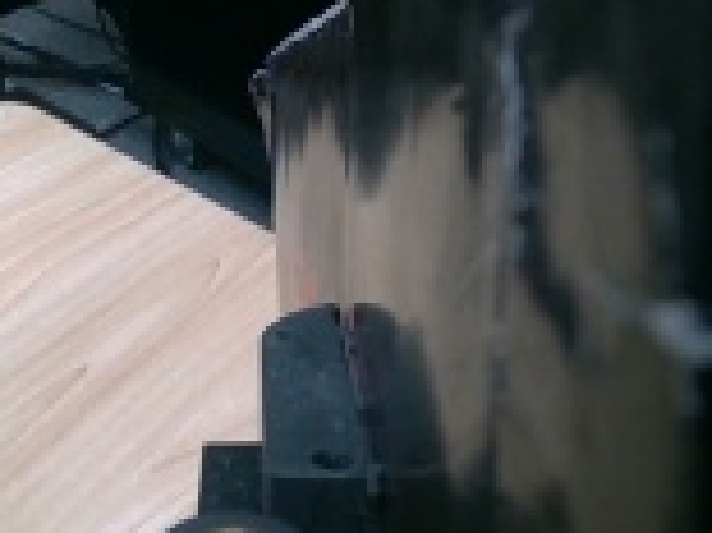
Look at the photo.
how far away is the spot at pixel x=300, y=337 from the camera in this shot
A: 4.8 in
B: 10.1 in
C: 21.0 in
A
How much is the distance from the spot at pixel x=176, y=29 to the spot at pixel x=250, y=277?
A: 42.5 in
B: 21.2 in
A
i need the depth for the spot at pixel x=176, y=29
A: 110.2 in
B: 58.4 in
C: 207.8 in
B
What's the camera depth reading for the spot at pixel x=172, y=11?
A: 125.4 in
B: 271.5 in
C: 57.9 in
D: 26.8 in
C
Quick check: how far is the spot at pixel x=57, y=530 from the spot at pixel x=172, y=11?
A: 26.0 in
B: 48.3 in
B
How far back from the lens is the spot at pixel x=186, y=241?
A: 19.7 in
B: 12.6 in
A
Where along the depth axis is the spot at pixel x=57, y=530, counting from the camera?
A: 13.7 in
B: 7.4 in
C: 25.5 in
A
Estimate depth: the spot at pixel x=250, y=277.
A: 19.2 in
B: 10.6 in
A
